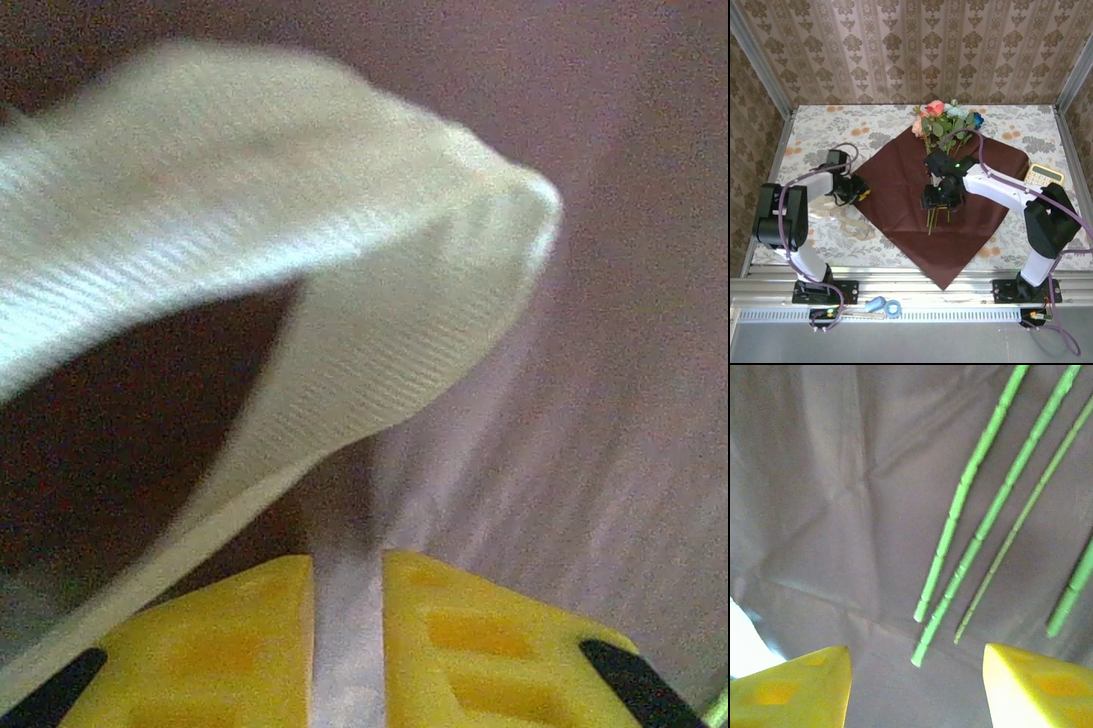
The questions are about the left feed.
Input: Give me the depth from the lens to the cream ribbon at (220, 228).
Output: The estimated depth of the cream ribbon at (220, 228) from the camera is 5.9 cm.
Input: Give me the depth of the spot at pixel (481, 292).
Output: The estimated depth of the spot at pixel (481, 292) from the camera is 8.4 cm.
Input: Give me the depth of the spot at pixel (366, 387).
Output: The estimated depth of the spot at pixel (366, 387) from the camera is 8.1 cm.
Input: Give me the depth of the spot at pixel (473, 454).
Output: The estimated depth of the spot at pixel (473, 454) from the camera is 10.7 cm.
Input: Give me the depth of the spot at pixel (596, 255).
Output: The estimated depth of the spot at pixel (596, 255) from the camera is 10.1 cm.
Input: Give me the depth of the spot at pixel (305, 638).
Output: The estimated depth of the spot at pixel (305, 638) from the camera is 7.8 cm.
